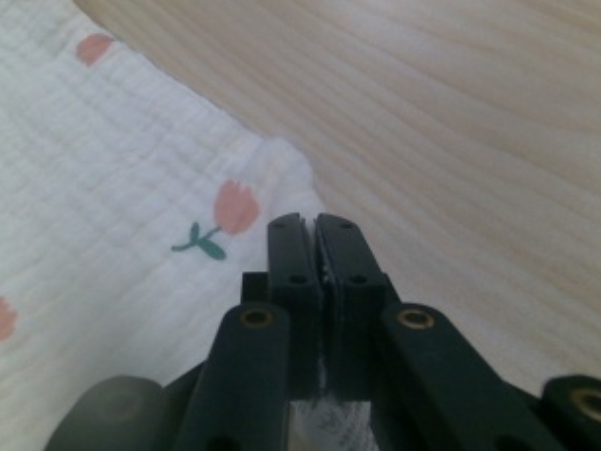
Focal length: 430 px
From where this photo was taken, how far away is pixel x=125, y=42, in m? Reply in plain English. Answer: Estimated at 0.167 m.
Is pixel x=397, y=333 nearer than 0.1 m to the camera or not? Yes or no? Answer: yes
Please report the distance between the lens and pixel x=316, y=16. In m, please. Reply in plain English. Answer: Roughly 0.165 m.
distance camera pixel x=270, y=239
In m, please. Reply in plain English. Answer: Around 0.090 m.
